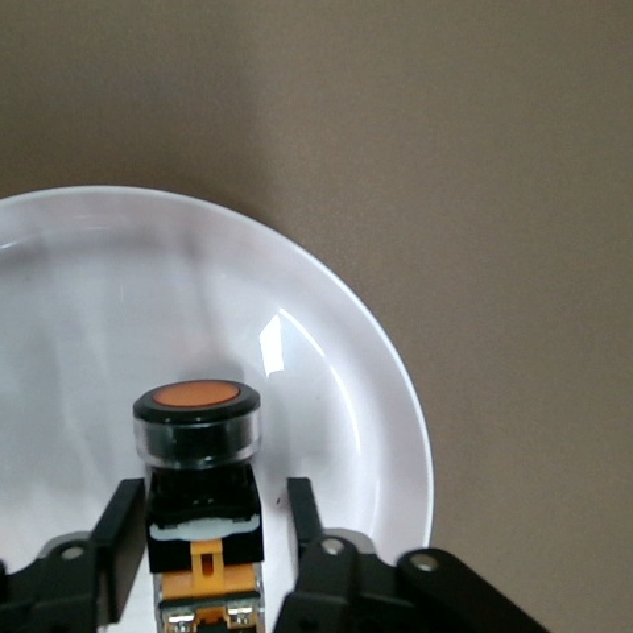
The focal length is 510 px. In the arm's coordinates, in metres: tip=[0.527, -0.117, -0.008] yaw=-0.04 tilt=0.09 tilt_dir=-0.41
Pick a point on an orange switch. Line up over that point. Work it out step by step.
Orange switch: pixel (199, 455)
Going straight down, the gripper lands at: (214, 504)
Gap right in the image ~ -0.003 m
Gap up in the image ~ 0.032 m
Image right, in the arm's axes = (cos(yaw), sin(yaw)) = (cos(-0.04), sin(-0.04)) = (0.999, -0.040)
Image up, in the arm's axes = (-sin(yaw), cos(yaw)) = (0.040, 0.999)
Move = gap right * image right + gap up * image up = -0.003 * (0.999, -0.040) + 0.032 * (0.040, 0.999) = (-0.002, 0.032) m
Target = tip + move = (0.527, -0.117) + (-0.002, 0.032) = (0.525, -0.085) m
Length of the move = sqrt((-0.002)**2 + 0.032**2) = 0.032 m
Lined up before the move (within 0.02 m)? 0.032 >= 0.02, so no
